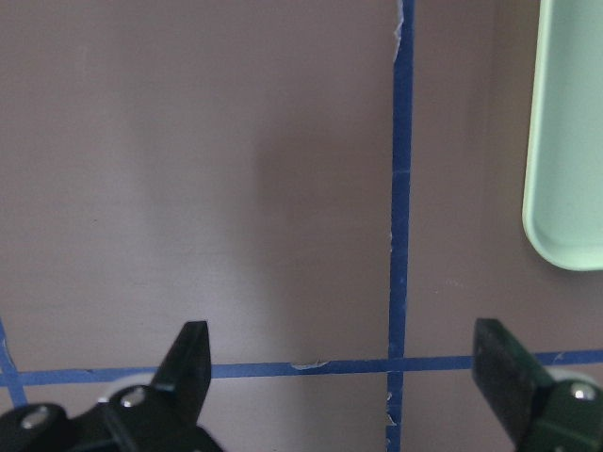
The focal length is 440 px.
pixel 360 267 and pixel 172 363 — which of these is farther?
pixel 360 267

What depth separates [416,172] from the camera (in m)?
0.231

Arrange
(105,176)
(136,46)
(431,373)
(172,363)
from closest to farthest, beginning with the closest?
(172,363), (136,46), (105,176), (431,373)

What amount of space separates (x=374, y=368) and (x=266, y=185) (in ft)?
0.427

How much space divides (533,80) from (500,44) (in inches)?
0.96

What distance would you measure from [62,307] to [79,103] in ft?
0.388

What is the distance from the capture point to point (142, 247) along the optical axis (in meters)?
0.244

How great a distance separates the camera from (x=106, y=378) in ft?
0.889

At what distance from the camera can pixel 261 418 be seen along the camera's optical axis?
28.1cm

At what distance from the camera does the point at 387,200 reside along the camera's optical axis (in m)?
0.235

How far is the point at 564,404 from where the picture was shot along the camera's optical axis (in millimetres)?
95

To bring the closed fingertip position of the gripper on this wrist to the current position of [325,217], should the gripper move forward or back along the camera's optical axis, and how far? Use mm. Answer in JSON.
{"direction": "forward", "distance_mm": 79}

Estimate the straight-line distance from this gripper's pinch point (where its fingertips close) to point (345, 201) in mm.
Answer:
92

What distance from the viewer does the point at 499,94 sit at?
0.218 metres

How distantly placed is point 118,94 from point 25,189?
7.4 centimetres

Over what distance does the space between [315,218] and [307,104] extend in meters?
0.060

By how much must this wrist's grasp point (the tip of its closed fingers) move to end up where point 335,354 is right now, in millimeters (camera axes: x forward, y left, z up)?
(107, -5, -40)

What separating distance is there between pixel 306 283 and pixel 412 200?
0.246 feet

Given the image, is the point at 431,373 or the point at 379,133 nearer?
the point at 379,133

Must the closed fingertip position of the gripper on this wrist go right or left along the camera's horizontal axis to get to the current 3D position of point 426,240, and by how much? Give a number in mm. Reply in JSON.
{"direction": "right", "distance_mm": 53}

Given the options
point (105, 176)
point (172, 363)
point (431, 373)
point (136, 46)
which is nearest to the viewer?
point (172, 363)

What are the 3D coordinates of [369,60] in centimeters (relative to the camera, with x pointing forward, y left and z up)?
(21.3, -2.9, 7.9)

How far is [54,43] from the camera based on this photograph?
0.211m

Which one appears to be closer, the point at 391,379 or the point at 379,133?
the point at 379,133

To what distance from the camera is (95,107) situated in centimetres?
22.0

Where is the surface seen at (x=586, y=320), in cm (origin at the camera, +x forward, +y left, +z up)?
(26.0, -16.4, -5.7)

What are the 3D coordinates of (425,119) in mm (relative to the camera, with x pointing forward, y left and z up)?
(222, -58, 53)
